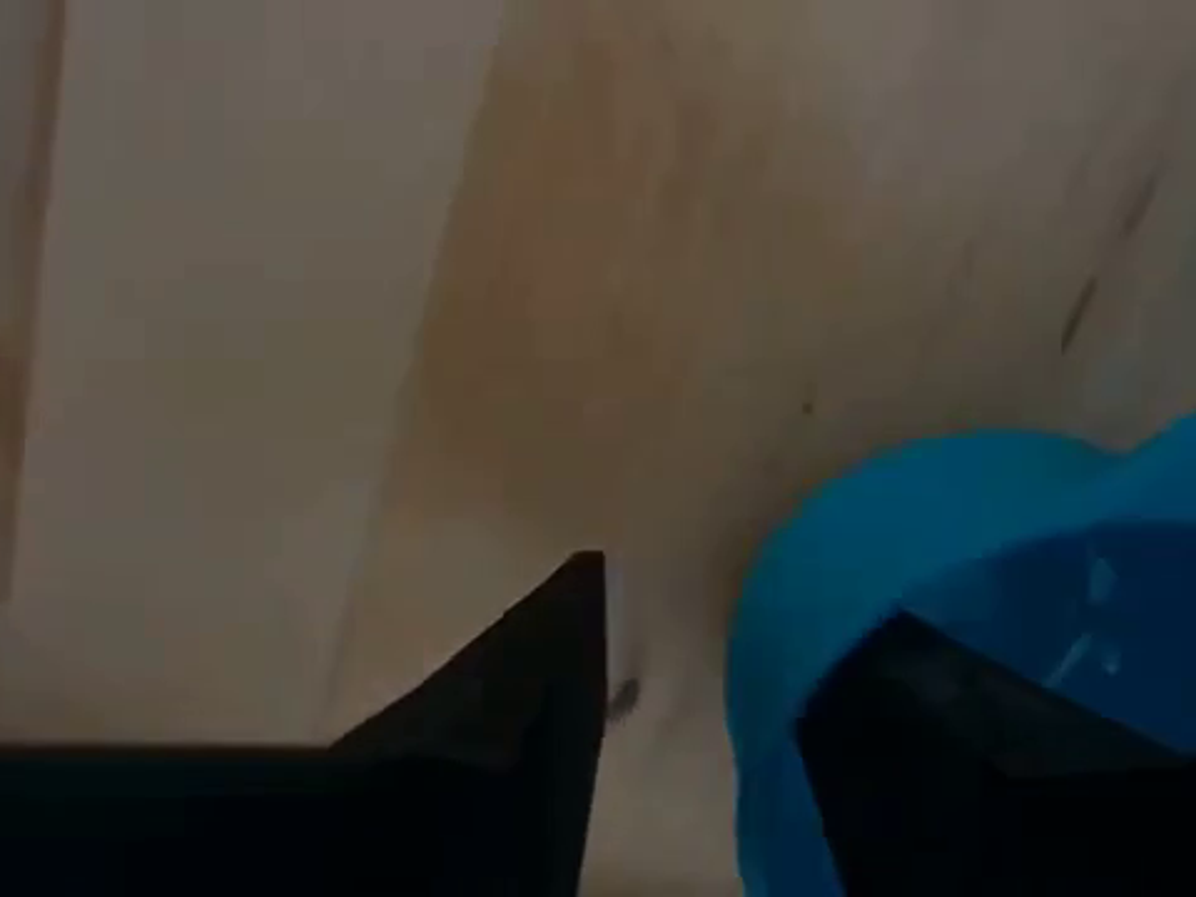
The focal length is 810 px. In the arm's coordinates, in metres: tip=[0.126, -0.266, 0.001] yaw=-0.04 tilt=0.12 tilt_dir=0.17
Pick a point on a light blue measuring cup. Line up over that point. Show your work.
Light blue measuring cup: at (1122, 651)
Going straight down, the gripper lands at: (685, 554)
Error right in the image ≈ 0.057 m
Error up in the image ≈ -0.008 m
Image right, in the arm's axes = (cos(yaw), sin(yaw)) = (cos(-0.04), sin(-0.04)) = (0.999, -0.040)
Image up, in the arm's axes = (-sin(yaw), cos(yaw)) = (0.040, 0.999)
Move = error right * image right + error up * image up = 0.057 * (0.999, -0.040) + (-0.008) * (0.040, 0.999) = (0.057, -0.010) m
Target = tip + move = (0.126, -0.266) + (0.057, -0.010) = (0.183, -0.276) m
Length of the move = sqrt(0.057^2 + (-0.010)^2) = 0.058 m
Lined up before the move (within 0.02 m)? 0.058 >= 0.02, so no
